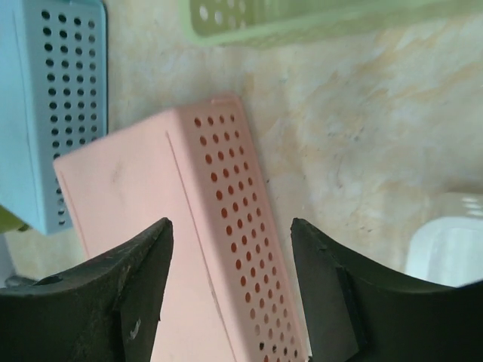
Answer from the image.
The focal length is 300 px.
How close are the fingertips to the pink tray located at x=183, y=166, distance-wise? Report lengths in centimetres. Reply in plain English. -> roughly 8.7 cm
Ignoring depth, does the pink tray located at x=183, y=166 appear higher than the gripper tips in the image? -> Yes.
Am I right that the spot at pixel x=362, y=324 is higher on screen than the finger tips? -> No.
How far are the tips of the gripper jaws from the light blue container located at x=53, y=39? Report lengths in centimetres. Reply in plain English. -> 30.7 cm in a straight line.
